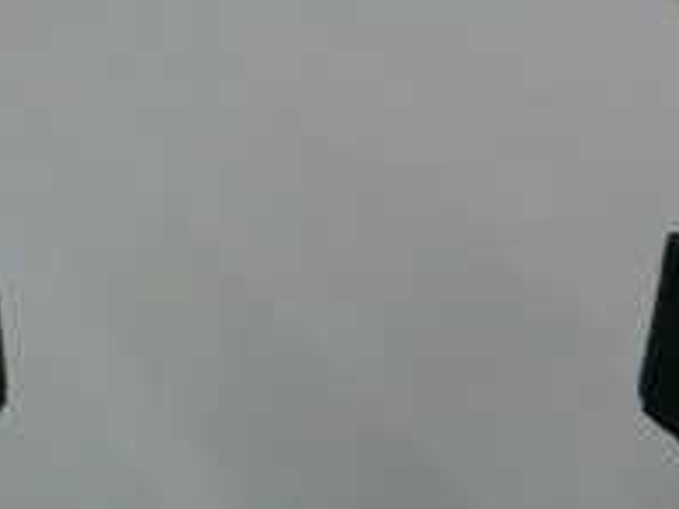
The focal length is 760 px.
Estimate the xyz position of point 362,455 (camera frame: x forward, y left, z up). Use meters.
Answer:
(0.243, -0.006, -0.063)

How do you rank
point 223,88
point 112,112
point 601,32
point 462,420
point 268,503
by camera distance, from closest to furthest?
1. point 268,503
2. point 462,420
3. point 112,112
4. point 223,88
5. point 601,32

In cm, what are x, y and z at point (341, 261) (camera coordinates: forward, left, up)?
(27.9, 0.0, -0.2)

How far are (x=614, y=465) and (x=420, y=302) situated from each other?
8.3 centimetres

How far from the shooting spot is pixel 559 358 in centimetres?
28.2

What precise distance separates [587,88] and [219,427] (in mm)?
242

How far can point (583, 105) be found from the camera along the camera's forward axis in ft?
1.18

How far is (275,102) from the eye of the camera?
12.23 inches

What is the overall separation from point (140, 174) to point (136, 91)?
4.2cm

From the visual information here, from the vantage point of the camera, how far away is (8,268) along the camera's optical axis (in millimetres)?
242

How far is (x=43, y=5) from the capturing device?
0.31m

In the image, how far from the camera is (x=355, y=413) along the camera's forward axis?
249mm

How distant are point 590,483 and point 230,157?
17.0cm

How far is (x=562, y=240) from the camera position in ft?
1.02

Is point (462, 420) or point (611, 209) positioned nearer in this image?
point (462, 420)

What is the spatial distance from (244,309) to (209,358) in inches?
0.85

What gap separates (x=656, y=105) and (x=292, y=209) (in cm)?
19.6

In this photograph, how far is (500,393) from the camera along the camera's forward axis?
268 mm

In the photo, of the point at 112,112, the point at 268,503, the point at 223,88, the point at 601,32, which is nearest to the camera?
the point at 268,503

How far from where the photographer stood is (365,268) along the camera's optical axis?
28.0 cm

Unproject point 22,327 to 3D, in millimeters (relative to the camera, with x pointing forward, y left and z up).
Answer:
(233, 102, -23)

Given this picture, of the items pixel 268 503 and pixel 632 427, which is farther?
pixel 632 427
